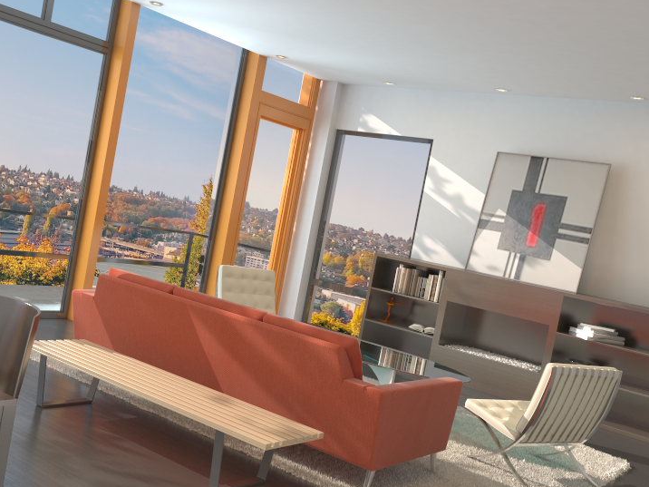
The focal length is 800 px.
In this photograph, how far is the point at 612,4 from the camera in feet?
17.5

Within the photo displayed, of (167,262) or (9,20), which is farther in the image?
(167,262)

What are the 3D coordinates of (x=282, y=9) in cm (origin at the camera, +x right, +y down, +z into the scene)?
(-37, -202, 694)

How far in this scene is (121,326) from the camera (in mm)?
5353

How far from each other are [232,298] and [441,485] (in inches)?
133

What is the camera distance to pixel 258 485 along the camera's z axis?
4256 mm

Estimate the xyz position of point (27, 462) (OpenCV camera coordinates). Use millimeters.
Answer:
(-1479, 1090, 3914)

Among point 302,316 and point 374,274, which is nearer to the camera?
point 374,274

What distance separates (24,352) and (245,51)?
713 cm

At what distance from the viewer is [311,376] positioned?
14.5 ft

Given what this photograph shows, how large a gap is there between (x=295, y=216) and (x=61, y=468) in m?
6.65

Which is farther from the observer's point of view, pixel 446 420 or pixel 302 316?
pixel 302 316

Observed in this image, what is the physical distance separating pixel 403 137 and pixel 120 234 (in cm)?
365

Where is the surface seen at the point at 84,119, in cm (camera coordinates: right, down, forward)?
(-231, -120, 764)

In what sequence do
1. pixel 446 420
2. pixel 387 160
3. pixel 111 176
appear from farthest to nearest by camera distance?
1. pixel 387 160
2. pixel 111 176
3. pixel 446 420

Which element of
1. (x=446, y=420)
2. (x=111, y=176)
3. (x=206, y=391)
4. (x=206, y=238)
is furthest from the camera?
(x=206, y=238)

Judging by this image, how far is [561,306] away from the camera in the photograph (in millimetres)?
7876

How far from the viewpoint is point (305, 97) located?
10.3 metres

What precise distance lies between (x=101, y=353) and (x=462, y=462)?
2.47m

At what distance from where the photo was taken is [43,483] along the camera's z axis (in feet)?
12.1

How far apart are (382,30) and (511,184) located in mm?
2564

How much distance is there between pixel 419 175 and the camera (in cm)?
969

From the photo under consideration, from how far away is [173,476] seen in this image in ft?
13.5
